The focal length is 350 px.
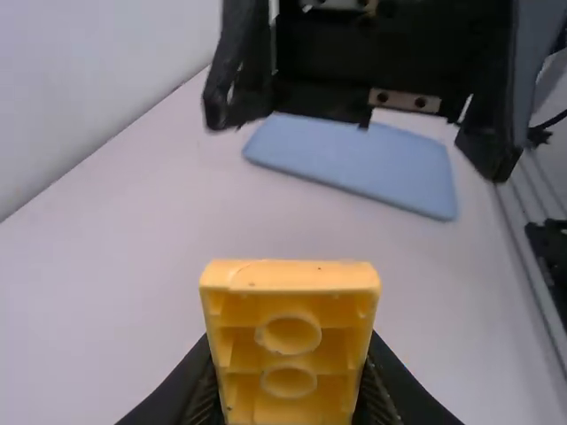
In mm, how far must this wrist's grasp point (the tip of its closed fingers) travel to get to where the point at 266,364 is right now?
25

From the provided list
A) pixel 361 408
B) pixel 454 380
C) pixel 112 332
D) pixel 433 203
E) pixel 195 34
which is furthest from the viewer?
pixel 195 34

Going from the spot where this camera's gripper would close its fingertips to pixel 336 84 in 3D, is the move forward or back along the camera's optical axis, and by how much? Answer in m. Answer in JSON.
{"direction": "forward", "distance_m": 0.084}

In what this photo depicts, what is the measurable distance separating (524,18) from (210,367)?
14.7 cm

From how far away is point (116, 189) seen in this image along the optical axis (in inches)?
19.05

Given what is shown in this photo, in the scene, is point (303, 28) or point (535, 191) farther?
point (535, 191)

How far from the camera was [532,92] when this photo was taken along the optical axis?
0.108 m

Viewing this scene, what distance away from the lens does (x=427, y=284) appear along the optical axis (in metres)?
0.462

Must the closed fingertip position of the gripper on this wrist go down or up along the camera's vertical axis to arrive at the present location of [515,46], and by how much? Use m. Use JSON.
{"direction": "up", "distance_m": 0.091}

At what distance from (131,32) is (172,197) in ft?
0.983

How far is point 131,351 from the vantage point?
12.96 inches

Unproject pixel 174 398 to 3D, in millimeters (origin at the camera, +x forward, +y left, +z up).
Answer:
(55, 19, -29)

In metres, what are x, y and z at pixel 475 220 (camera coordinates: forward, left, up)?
(0.587, -0.314, -0.009)

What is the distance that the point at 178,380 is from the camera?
61 millimetres

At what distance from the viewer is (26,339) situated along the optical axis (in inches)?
12.58

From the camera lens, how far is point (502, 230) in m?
0.579

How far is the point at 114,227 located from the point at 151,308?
0.432 ft

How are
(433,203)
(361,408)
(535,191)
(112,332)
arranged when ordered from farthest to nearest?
(535,191)
(433,203)
(112,332)
(361,408)

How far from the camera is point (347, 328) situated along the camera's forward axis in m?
0.068

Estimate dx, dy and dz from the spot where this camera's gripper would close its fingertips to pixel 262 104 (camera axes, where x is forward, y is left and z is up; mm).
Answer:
(73, 14, 88)

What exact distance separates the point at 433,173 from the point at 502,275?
0.236 m

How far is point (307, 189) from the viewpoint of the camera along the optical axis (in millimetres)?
565

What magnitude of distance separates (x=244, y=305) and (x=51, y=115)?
528 millimetres

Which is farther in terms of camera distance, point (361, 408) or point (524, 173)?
point (524, 173)

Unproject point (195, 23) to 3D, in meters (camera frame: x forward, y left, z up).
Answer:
(0.751, 0.210, 0.421)

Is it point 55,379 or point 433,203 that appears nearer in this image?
point 55,379

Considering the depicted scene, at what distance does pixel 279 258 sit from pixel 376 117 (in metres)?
0.503
